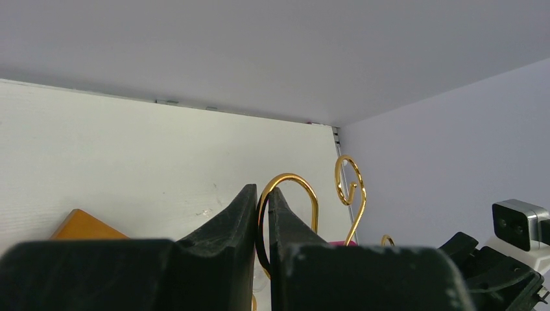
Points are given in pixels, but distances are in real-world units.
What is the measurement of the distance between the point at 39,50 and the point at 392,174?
0.863 meters

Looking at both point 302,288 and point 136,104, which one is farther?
point 136,104

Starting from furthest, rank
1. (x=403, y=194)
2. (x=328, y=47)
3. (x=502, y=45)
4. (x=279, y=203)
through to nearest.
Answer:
(x=403, y=194), (x=502, y=45), (x=328, y=47), (x=279, y=203)

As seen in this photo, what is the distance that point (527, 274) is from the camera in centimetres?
24.0

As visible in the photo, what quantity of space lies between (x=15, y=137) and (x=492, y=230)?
3.202ft

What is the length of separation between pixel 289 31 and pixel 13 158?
0.389 meters

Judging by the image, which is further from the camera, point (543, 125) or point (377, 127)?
point (377, 127)

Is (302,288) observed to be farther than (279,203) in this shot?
No

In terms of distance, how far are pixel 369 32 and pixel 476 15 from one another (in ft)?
0.544

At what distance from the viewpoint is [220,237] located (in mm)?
80

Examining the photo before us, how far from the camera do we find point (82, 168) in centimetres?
39.6

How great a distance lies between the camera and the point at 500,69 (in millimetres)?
659

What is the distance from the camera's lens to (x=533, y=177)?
25.78 inches

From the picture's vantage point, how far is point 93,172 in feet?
1.328

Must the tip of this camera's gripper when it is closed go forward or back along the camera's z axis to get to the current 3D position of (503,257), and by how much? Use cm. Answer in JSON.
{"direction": "forward", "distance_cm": 12.0}

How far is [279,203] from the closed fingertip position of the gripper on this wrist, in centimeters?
3.6

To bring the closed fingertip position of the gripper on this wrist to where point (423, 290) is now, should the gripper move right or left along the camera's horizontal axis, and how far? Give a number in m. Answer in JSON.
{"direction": "right", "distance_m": 0.021}

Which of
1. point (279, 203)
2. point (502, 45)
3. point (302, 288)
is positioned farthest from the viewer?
point (502, 45)

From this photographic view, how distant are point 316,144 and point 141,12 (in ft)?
2.017

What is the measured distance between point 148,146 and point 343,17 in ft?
1.183

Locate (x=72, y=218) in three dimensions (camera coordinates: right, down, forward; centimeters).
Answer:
(-25.9, 7.7, 35.8)

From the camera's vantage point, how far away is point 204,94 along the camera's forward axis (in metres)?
0.539

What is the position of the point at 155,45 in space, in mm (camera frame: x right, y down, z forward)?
(-155, -149, 365)

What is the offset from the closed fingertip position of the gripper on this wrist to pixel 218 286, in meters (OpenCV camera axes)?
(-0.005, 0.006, -0.098)

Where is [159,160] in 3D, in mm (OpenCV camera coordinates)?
(-195, 2, 481)

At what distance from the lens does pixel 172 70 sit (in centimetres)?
43.7

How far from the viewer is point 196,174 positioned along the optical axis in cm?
52.5
